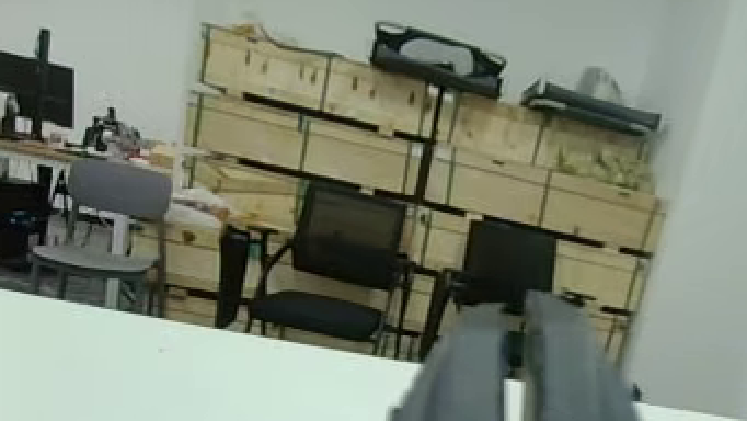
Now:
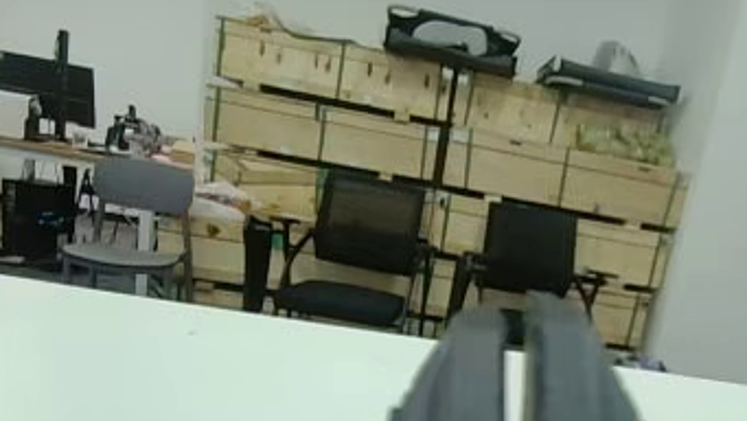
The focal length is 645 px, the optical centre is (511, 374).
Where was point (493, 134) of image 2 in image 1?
[477, 153]
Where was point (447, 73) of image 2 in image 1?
[433, 91]
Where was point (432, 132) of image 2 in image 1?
[416, 148]
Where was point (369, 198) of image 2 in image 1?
[349, 211]
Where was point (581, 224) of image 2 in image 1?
[561, 245]
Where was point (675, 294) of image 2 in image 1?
[651, 318]
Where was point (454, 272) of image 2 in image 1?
[433, 288]
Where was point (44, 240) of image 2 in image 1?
[15, 239]
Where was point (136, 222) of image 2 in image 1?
[111, 225]
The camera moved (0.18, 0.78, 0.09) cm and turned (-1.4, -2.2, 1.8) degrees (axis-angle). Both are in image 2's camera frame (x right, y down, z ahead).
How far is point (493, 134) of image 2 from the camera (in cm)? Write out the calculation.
Same point in image 1: (477, 153)
Lens distortion: small
With the camera's turn undone = (477, 153) rotated by (1.4, 2.2, -1.8) degrees = (494, 136)
Disparity in y = 136 − 134 = 2 px, too small to triangulate
Estimated depth ≈ 264.5 cm
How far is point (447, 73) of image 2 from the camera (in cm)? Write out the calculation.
Same point in image 1: (433, 91)
Lens distortion: small
With the camera's turn undone = (433, 91) rotated by (1.4, 2.2, -1.8) degrees = (448, 75)
Disparity in y = 75 − 73 = 2 px, too small to triangulate
Estimated depth ≈ 258.9 cm
